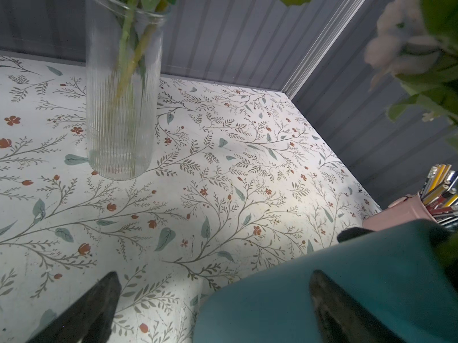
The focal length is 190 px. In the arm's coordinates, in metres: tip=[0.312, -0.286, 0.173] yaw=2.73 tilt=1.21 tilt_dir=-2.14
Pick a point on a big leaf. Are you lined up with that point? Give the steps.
Big leaf: pixel (166, 236)
Where the gripper would land, going straight down: (156, 320)
Offset right in the picture ~ -0.002 m
Offset up in the picture ~ 0.085 m
Picture right, in the arm's axes = (cos(yaw), sin(yaw)) = (cos(2.73), sin(2.73)) = (-0.916, 0.400)
Picture up, in the arm's axes = (-sin(yaw), cos(yaw)) = (-0.400, -0.916)
Move = offset right * picture right + offset up * picture up = -0.002 * (-0.916, 0.400) + 0.085 * (-0.400, -0.916) = (-0.032, -0.079) m
New position = tip + move = (0.312, -0.286) + (-0.032, -0.079) = (0.280, -0.365) m
Distance to move = sqrt((-0.032)**2 + (-0.079)**2) = 0.085 m
Lined up (within 0.02 m)? 0.085 >= 0.02, so no
